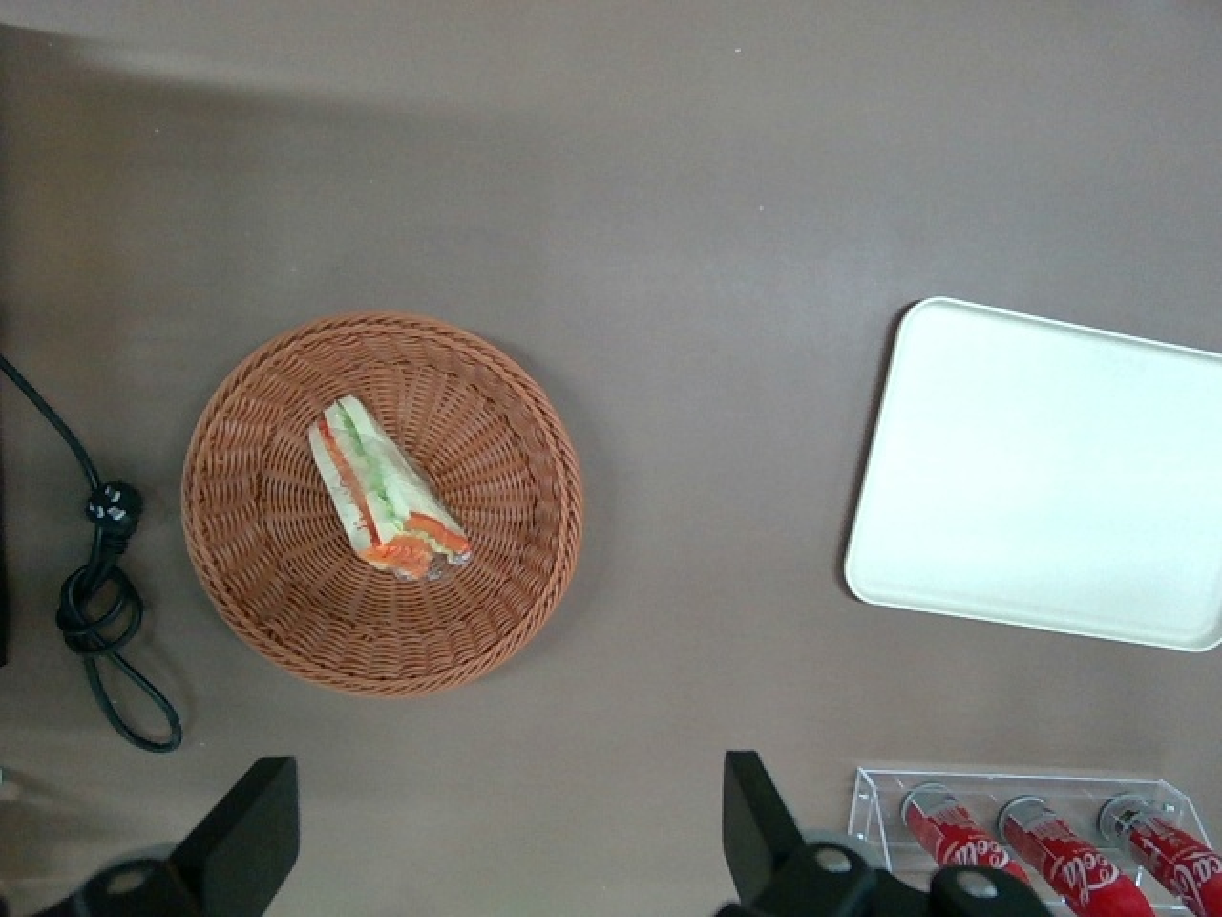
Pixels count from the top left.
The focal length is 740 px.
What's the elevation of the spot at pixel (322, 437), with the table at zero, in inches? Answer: 1.6 in
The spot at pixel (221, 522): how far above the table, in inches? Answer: 1.7 in
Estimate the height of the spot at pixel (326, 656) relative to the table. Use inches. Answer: 1.8 in
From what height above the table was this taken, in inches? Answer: 23.9 in
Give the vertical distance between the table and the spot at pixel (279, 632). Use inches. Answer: 1.9 in
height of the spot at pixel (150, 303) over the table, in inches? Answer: 0.0 in
